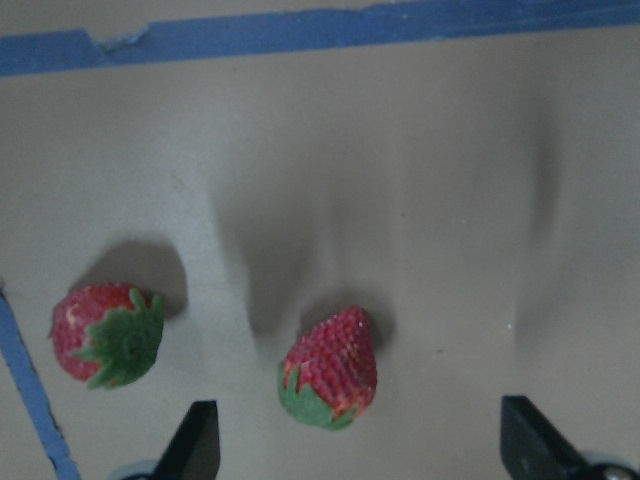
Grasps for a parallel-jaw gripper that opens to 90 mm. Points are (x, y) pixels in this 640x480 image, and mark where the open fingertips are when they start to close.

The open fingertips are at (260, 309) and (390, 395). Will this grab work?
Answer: Yes

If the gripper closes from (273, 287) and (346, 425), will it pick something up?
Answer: Yes

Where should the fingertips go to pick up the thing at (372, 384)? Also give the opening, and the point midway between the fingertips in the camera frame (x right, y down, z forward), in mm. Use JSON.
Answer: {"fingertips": [[249, 358], [406, 351]], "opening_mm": 53, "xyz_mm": [2, 38, 157]}

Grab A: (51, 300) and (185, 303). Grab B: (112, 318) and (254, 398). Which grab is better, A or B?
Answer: A

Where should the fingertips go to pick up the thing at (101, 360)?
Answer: [[39, 268], [196, 356]]

